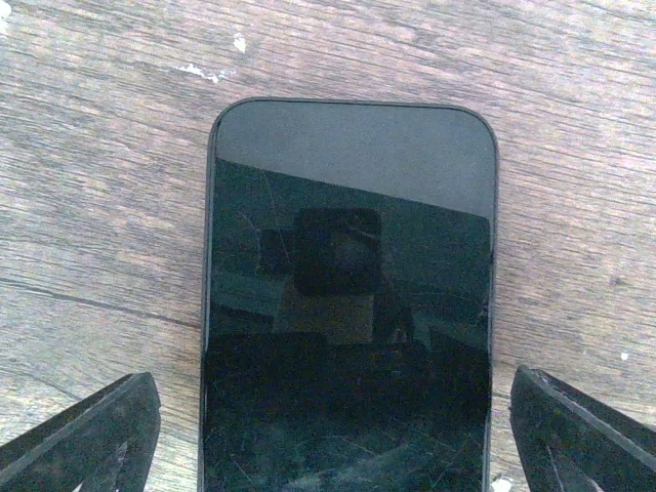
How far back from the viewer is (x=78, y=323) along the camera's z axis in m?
0.105

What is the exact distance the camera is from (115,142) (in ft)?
0.340

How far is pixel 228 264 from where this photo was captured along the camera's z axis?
0.317 feet

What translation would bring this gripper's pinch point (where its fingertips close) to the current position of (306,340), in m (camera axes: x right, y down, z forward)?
(-0.007, -0.013, 0.001)

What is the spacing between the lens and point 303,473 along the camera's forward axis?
0.096 m

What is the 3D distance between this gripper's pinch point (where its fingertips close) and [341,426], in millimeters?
8

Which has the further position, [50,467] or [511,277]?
[511,277]

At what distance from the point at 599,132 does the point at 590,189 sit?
0.015 metres

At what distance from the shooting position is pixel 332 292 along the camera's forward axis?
97mm

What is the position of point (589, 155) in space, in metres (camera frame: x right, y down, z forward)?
(0.068, -0.025, 0.105)

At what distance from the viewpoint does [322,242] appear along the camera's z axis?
0.319 feet

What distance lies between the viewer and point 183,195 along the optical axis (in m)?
0.104

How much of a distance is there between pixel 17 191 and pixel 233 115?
0.199 ft

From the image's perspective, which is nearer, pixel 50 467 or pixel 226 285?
pixel 50 467

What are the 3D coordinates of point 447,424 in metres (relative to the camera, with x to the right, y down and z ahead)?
(0.028, 0.043, 0.097)

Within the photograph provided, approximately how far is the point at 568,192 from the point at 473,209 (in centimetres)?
3.0

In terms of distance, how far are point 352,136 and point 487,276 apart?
1.86 inches

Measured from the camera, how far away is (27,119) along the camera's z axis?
103 millimetres

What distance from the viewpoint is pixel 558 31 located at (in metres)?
0.104

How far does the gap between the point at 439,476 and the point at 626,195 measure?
0.088 m

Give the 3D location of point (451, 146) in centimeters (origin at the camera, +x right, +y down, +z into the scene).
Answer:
(2.9, -2.5, 9.8)

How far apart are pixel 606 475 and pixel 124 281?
0.360 ft

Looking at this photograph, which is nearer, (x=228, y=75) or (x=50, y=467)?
(x=50, y=467)

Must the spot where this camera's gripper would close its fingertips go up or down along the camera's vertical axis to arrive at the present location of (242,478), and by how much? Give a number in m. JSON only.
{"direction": "down", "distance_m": 0.020}

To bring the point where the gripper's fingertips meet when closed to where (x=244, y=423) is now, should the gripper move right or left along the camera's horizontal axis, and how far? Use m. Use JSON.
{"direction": "left", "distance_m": 0.022}
